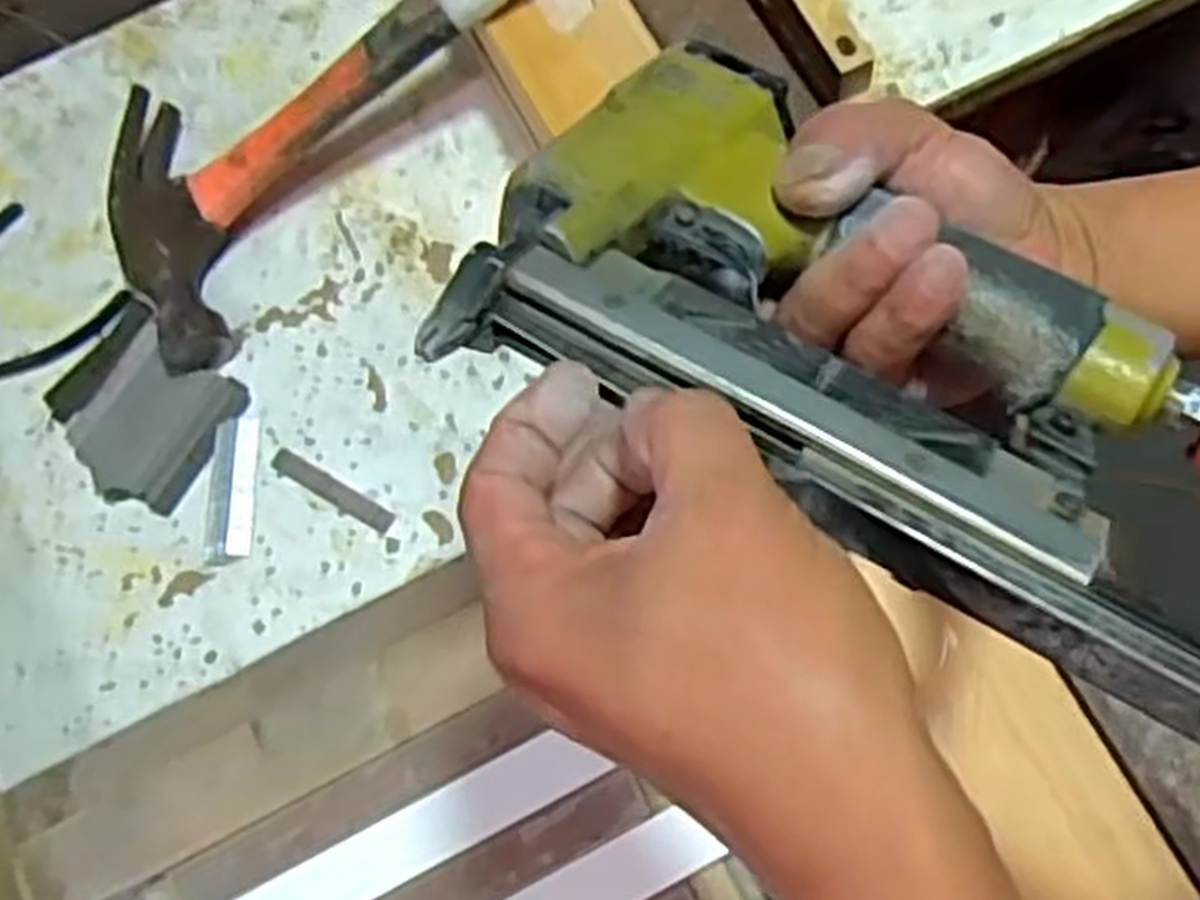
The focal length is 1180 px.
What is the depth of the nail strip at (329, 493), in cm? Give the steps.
Endpoints: (274, 456), (391, 527)
Actual span ≈ 6.0 cm
Span in the image = √((391 − 274)² + (527 − 456)²) = 137 px
Distance from the camera = focal length × actual span / span in the image = 1180 × 6.0 / 137 = 51.7 cm
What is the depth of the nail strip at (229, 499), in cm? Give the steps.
Endpoints: (238, 417), (229, 562)
Actual span ≈ 6.4 cm
Span in the image = √((238 − 229)² + (562 − 417)²) = 145 px
Distance from the camera = focal length × actual span / span in the image = 1180 × 6.4 / 145 = 52.1 cm
